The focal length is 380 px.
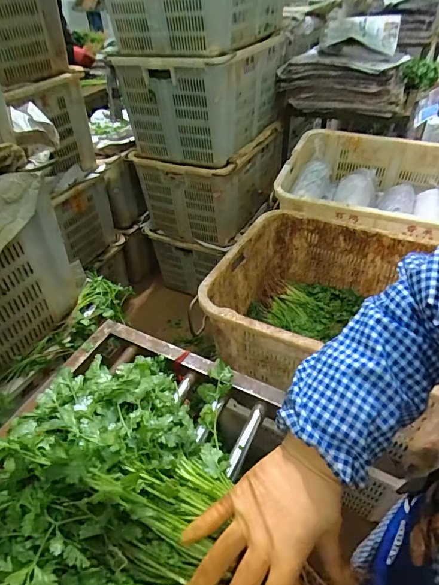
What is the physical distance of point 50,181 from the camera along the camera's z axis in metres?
1.285

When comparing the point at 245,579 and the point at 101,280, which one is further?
the point at 101,280

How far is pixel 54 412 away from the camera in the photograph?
1.487 ft

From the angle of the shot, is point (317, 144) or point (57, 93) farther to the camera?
point (317, 144)

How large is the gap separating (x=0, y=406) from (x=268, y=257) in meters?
0.835

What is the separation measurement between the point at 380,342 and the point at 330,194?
46.95 inches

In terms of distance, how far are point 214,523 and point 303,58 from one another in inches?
76.49

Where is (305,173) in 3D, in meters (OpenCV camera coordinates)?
(0.308, -0.429, 1.354)

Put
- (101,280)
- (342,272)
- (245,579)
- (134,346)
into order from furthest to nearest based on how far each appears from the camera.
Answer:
(342,272) > (101,280) > (134,346) > (245,579)

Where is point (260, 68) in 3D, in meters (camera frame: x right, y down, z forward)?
(0.162, -0.879, 1.475)

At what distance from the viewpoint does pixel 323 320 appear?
112.4 centimetres

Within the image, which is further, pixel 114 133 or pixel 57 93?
pixel 114 133

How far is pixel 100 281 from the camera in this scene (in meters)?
0.915

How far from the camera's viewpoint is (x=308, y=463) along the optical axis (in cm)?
35.3

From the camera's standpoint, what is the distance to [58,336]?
2.631 ft

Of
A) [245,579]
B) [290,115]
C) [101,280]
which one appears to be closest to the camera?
[245,579]

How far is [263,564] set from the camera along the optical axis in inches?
12.93

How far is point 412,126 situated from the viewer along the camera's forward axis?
1.517m

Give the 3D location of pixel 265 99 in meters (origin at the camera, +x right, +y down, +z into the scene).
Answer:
(0.196, -0.822, 1.598)

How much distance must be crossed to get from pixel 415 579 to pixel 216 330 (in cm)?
59.4

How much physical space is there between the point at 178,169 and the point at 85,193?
0.371m

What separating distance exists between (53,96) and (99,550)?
51.07 inches

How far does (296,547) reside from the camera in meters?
0.328
